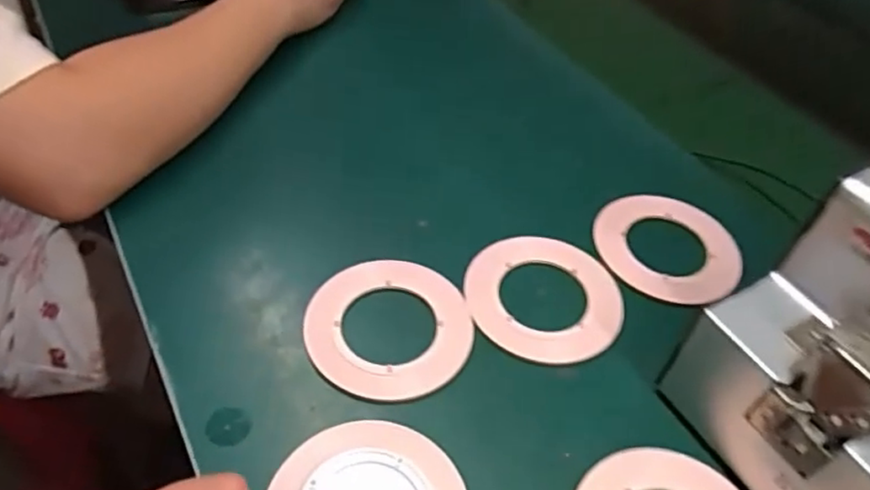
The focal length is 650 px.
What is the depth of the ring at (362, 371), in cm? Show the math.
Edges: (302, 330), (474, 330)
Real size ≈ 10.6 cm
Apparent size = 474 − 302 = 172 px
Distance = focal length × real size ÷ apparent size = 650 × 10.6 ÷ 172 = 40.1 cm
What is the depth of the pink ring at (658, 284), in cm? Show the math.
Edges: (598, 212), (739, 282)
Real size ≈ 11.4 cm
Apparent size = √((739 − 598)² + (282 − 212)²) = 157 px
Distance = focal length × real size ÷ apparent size = 650 × 11.4 ÷ 157 = 47.2 cm
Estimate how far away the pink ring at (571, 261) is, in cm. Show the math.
Edges: (465, 301), (623, 301)
Real size ≈ 10.4 cm
Apparent size = 623 − 465 = 158 px
Distance = focal length × real size ÷ apparent size = 650 × 10.4 ÷ 158 = 42.8 cm
